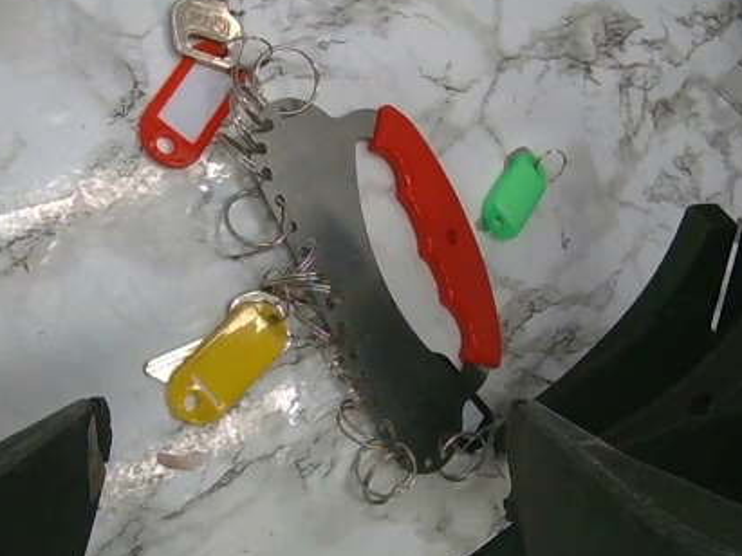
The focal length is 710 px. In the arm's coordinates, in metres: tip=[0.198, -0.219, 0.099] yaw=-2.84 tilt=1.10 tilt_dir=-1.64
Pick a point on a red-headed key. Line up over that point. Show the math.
Red-headed key: at (186, 103)
Spot straight below the gripper: (148, 413)
Offset right in the image ≈ 0.008 m
Offset up in the image ≈ 0.101 m
Image right, in the arm's axes = (cos(yaw), sin(yaw)) = (cos(-2.84), sin(-2.84)) = (-0.955, -0.297)
Image up, in the arm's axes = (-sin(yaw), cos(yaw)) = (0.297, -0.955)
Move = offset right × image right + offset up × image up = 0.008 × (-0.955, -0.297) + 0.101 × (0.297, -0.955) = (0.022, -0.099) m
New position = tip + move = (0.198, -0.219) + (0.022, -0.099) = (0.220, -0.318) m
Distance to move = √(0.022² + (-0.099)²) = 0.101 m
Lined up before moving (within 0.02 m)? 0.101 ≥ 0.02, so no
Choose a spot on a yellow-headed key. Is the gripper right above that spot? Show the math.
Yellow-headed key: at (228, 383)
Spot straight below the gripper: (148, 413)
Offset right in the image ≈ 0.024 m
Offset up in the image ≈ 0.009 m
Image right, in the arm's axes = (cos(yaw), sin(yaw)) = (cos(-2.84), sin(-2.84)) = (-0.955, -0.297)
Image up, in the arm's axes = (-sin(yaw), cos(yaw)) = (0.297, -0.955)
Move = offset right × image right + offset up × image up = 0.024 × (-0.955, -0.297) + 0.009 × (0.297, -0.955) = (-0.020, -0.016) m
New position = tip + move = (0.198, -0.219) + (-0.020, -0.016) = (0.178, -0.235) m
Distance to move = √((-0.020)² + (-0.016)²) = 0.026 m
Lined up (within 0.02 m)? 0.026 ≥ 0.02, so no
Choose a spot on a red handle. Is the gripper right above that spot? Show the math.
Red handle: at (430, 228)
Spot straight below the gripper: (148, 413)
Offset right in the image ≈ 0.112 m
Offset up in the image ≈ 0.073 m
Image right, in the arm's axes = (cos(yaw), sin(yaw)) = (cos(-2.84), sin(-2.84)) = (-0.955, -0.297)
Image up, in the arm's axes = (-sin(yaw), cos(yaw)) = (0.297, -0.955)
Move = offset right × image right + offset up × image up = 0.112 × (-0.955, -0.297) + 0.073 × (0.297, -0.955) = (-0.085, -0.103) m
New position = tip + move = (0.198, -0.219) + (-0.085, -0.103) = (0.113, -0.322) m
Distance to move = √((-0.085)² + (-0.103)²) = 0.134 m
Lined up (within 0.02 m)? 0.134 ≥ 0.02, so no
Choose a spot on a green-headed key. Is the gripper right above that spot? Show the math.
Green-headed key: at (515, 194)
Spot straight below the gripper: (148, 413)
Offset right in the image ≈ 0.164 m
Offset up in the image ≈ 0.097 m
Image right, in the arm's axes = (cos(yaw), sin(yaw)) = (cos(-2.84), sin(-2.84)) = (-0.955, -0.297)
Image up, in the arm's axes = (-sin(yaw), cos(yaw)) = (0.297, -0.955)
Move = offset right × image right + offset up × image up = 0.164 × (-0.955, -0.297) + 0.097 × (0.297, -0.955) = (-0.128, -0.141) m
New position = tip + move = (0.198, -0.219) + (-0.128, -0.141) = (0.070, -0.360) m
Distance to move = √((-0.128)² + (-0.141)²) = 0.190 m
Lined up (within 0.02 m)? 0.190 ≥ 0.02, so no
